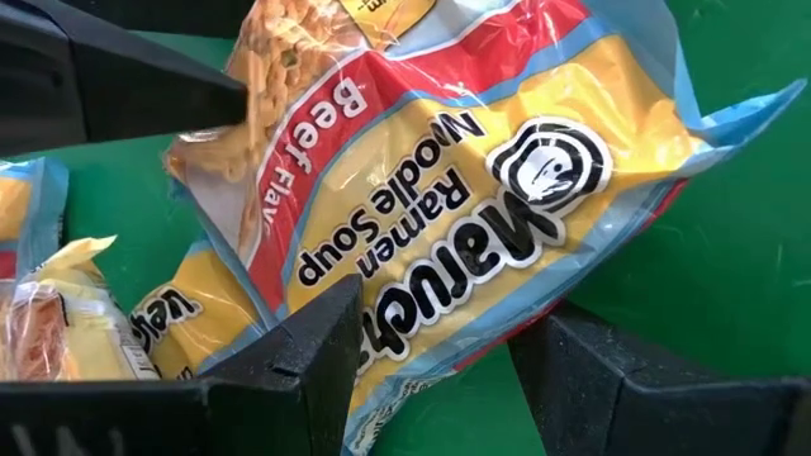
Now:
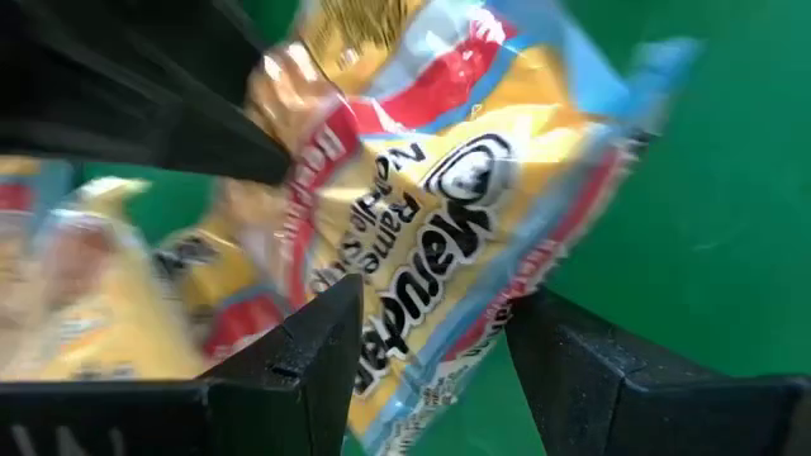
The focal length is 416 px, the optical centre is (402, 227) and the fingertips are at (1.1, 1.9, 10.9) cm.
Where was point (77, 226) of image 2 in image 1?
[35, 297]
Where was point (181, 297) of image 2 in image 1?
[157, 366]
